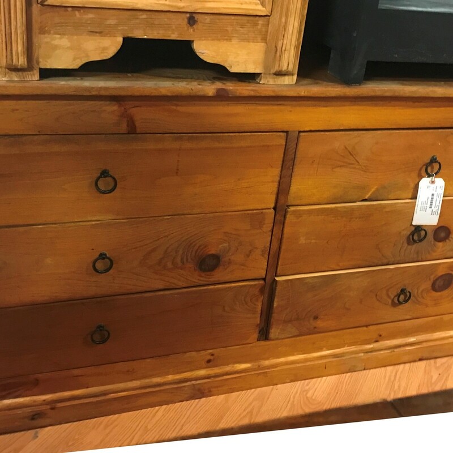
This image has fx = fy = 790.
Operator: How about the white paper tag @ 428,201, does it exceed 0.09 metres across? (Y/N)
Robot: N.
Operator: What's the end-to-end length of the white paper tag @ 428,201 (m)? Round it.
Robot: 0.1 metres.
